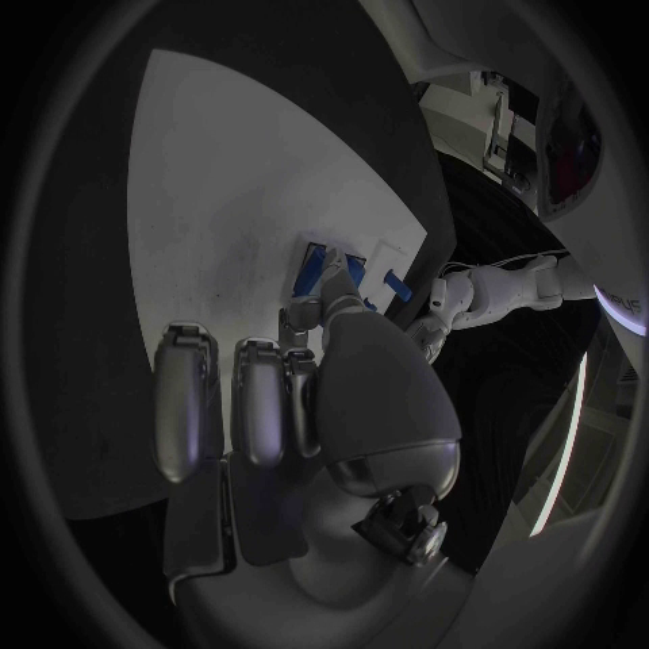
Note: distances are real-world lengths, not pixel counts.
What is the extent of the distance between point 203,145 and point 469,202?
1.564 meters

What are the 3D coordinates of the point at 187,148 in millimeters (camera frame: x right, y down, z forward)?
(-70, -75, 64)

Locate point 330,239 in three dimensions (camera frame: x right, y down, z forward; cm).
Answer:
(1.1, -6.5, 17.1)

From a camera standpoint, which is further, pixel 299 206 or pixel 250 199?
pixel 299 206

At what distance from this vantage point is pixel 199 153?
0.070 m

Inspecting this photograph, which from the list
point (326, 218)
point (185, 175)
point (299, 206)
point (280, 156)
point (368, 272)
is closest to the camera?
point (185, 175)

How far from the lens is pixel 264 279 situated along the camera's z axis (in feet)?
0.492

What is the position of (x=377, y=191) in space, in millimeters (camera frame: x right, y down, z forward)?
(63, -115, 173)

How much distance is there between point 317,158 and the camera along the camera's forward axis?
116mm

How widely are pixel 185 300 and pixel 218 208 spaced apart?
2.29 inches

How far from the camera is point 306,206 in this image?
0.135 metres

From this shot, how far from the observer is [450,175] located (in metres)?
0.937

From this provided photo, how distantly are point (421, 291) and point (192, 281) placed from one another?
60.8 cm

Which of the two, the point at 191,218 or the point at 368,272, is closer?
the point at 191,218

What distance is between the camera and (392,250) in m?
0.256

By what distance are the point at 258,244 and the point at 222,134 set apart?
0.222 feet

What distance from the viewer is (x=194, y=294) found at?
11.3 centimetres

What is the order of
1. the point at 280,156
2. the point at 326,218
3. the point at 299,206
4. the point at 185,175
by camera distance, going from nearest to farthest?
the point at 185,175 → the point at 280,156 → the point at 299,206 → the point at 326,218

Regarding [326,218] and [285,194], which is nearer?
[285,194]

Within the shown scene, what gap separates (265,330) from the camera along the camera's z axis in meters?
0.186

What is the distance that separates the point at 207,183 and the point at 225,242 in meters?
0.035

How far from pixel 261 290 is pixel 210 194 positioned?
79 mm

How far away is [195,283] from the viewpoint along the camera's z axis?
0.110m
